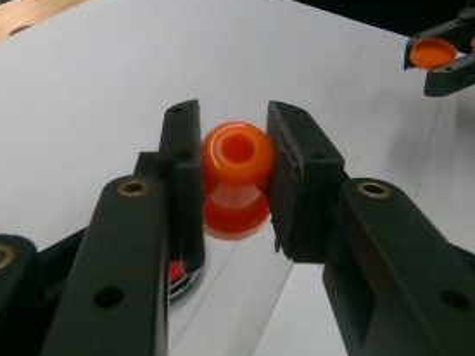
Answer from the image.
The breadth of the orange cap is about 1 inch.
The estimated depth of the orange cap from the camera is 10 inches.
